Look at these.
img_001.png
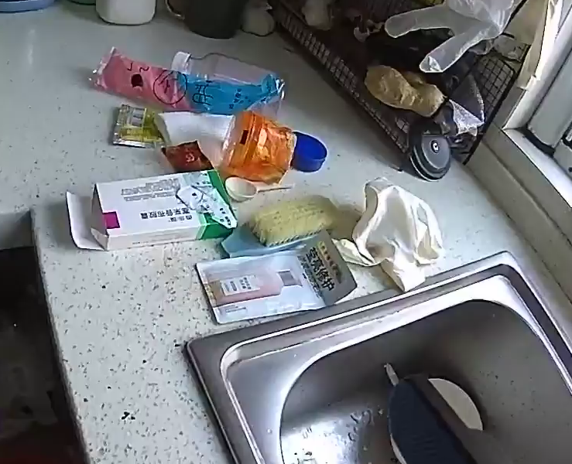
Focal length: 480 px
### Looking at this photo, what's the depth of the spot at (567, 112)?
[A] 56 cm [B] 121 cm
A

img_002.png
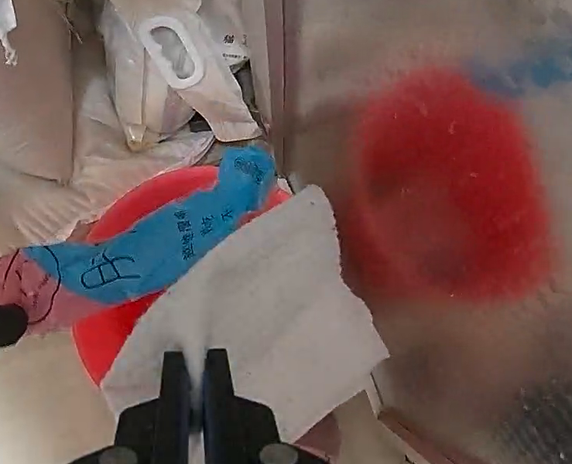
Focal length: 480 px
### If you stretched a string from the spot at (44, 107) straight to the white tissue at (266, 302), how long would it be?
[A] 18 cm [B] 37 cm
B

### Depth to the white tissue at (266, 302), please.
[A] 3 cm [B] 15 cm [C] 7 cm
B

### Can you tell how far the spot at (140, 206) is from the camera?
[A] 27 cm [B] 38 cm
B

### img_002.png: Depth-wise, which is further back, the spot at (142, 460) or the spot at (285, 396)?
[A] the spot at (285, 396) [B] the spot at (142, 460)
A

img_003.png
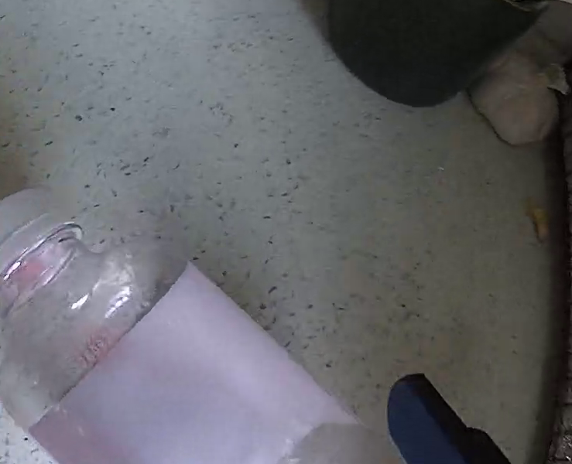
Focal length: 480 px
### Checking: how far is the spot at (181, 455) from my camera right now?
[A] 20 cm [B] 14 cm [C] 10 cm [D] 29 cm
C

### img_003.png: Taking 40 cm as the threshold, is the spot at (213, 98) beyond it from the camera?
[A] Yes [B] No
B

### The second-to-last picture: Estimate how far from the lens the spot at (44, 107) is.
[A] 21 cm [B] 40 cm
B

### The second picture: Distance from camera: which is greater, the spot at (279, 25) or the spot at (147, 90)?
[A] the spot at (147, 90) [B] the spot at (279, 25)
A

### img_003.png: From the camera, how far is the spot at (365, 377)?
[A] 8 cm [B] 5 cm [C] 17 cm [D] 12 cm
C

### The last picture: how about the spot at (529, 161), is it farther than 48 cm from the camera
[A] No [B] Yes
A

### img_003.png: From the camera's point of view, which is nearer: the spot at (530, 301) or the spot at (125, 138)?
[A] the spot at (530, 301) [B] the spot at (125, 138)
B

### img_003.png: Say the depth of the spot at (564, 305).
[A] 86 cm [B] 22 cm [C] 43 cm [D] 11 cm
B

